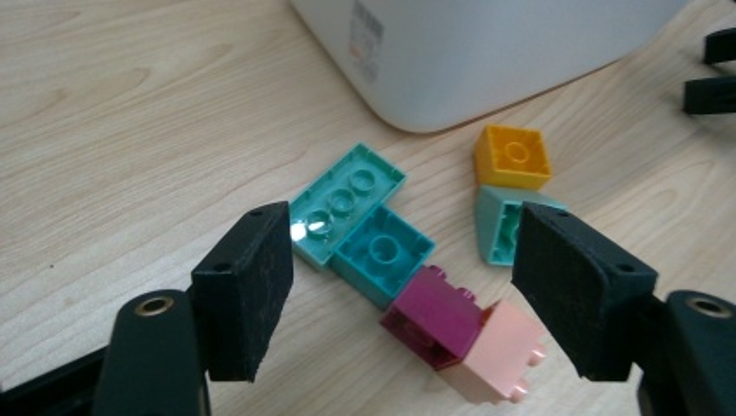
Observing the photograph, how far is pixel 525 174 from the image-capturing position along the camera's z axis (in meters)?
0.189

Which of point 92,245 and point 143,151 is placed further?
point 143,151

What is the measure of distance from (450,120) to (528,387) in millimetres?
136

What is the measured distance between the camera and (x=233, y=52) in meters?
0.232

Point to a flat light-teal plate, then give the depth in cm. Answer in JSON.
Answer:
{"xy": [348, 198], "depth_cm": 18.4}

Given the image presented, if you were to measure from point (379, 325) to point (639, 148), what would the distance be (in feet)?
0.700

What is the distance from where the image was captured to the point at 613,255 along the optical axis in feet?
0.238

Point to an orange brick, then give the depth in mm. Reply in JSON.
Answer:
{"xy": [512, 156], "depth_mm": 205}

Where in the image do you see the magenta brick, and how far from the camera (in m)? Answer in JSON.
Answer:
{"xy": [431, 318], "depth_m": 0.140}

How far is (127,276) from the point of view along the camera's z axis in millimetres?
159

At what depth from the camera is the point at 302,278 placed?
0.559 feet

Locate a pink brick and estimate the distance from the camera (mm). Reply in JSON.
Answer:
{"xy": [504, 356], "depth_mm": 136}

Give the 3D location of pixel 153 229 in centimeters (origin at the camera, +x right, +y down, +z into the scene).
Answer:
(-9.8, 1.0, 17.1)

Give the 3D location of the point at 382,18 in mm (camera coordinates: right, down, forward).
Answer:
(6, -83, 162)

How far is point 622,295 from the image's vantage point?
0.220ft

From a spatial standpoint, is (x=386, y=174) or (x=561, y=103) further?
(x=561, y=103)

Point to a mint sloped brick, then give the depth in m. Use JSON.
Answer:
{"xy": [497, 224], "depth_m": 0.173}

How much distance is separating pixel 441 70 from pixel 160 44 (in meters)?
0.173

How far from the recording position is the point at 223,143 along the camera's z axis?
0.199 m

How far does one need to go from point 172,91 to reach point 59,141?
6.0 centimetres

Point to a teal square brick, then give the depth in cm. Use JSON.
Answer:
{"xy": [382, 253], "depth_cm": 16.6}

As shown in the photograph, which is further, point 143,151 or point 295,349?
point 143,151

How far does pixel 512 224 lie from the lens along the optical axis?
0.178m
